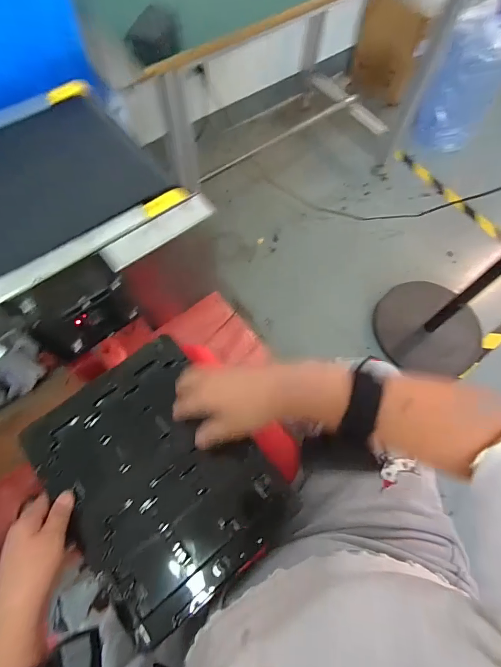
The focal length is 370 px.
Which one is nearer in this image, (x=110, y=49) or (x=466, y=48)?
(x=110, y=49)

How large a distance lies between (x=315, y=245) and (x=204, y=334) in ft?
1.889

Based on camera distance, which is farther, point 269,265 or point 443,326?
point 269,265

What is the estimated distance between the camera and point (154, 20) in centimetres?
54.0

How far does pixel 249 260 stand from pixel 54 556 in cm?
107.2

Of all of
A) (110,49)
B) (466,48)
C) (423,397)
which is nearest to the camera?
(423,397)

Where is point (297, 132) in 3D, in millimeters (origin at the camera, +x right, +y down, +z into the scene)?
(170, -732, 1359)

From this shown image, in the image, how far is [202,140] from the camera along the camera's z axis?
4.355 ft

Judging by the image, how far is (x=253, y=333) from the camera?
1186 mm

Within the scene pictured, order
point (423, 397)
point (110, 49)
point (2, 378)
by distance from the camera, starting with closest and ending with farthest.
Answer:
point (423, 397), point (2, 378), point (110, 49)

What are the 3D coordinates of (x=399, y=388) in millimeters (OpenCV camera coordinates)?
(120, 45, 301)

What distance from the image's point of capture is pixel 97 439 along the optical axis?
460 mm

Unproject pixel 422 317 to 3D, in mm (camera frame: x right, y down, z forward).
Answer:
(538, -50, 1167)

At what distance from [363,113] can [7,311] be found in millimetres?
1443

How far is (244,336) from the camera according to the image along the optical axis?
1.155m

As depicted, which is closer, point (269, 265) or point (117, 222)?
point (117, 222)

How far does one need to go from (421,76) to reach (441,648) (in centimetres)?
149.5

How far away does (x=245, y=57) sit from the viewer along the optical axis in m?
1.265

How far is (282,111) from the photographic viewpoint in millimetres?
1528

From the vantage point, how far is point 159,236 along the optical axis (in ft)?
1.283

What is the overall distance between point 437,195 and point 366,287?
488 millimetres

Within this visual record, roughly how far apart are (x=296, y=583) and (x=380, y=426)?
187mm

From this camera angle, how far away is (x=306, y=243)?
53.84 inches
